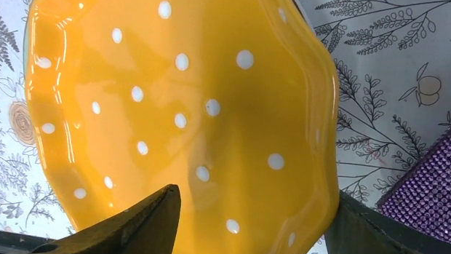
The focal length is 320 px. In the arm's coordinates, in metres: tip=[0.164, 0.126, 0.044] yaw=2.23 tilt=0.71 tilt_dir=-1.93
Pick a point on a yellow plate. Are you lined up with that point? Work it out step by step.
Yellow plate: at (182, 75)
Spot straight below the gripper: (251, 188)
Offset right in the image: about -0.039 m
Offset up in the image: about 0.053 m
Image right, in the arm's axes = (cos(yaw), sin(yaw)) = (cos(2.23), sin(2.23)) = (-0.612, 0.790)
Image up, in the arm's axes = (-sin(yaw), cos(yaw)) = (-0.790, -0.612)
Move = offset right * image right + offset up * image up = -0.039 * (-0.612, 0.790) + 0.053 * (-0.790, -0.612) = (-0.018, -0.063) m
Goal = tip + move = (0.164, 0.126) + (-0.018, -0.063) = (0.146, 0.063) m
Length of the move = sqrt((-0.018)^2 + (-0.063)^2) = 0.066 m
Lined up (within 0.02 m)? 0.066 >= 0.02, so no
